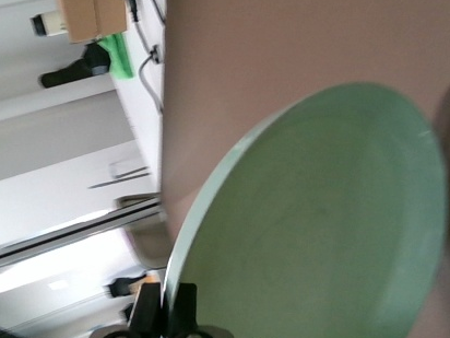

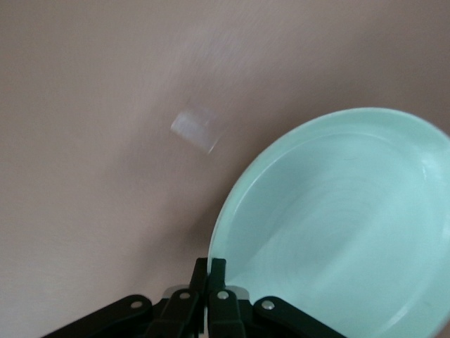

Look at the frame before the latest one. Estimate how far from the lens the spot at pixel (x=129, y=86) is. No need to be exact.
about 1107 millimeters
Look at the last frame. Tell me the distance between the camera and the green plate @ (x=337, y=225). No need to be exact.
about 189 millimeters
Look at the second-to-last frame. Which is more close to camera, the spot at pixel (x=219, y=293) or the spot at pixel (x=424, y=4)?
the spot at pixel (x=219, y=293)
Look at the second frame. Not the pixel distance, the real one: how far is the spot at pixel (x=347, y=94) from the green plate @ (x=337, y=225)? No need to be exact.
about 88 millimeters
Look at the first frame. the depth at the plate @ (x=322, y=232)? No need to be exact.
about 196 millimeters
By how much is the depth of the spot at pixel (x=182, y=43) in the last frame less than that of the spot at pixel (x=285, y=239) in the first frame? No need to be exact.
25 millimeters
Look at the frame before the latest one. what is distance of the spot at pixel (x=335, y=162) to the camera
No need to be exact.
about 185 millimeters
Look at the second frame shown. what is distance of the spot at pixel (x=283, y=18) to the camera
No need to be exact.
about 160 millimeters
